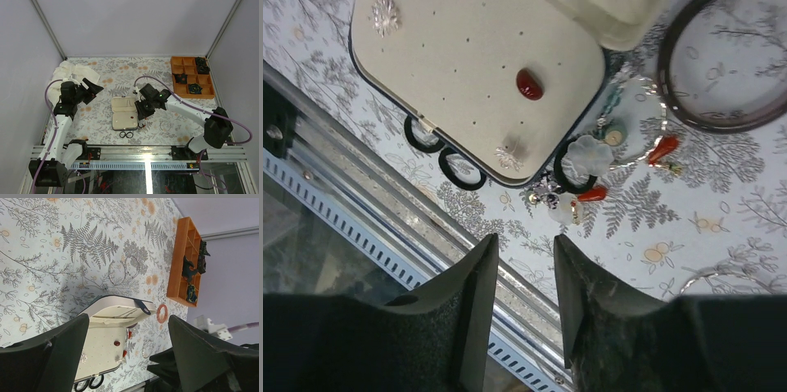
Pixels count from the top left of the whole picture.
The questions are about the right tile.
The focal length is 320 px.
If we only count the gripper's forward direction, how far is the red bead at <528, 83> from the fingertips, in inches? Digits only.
3.2
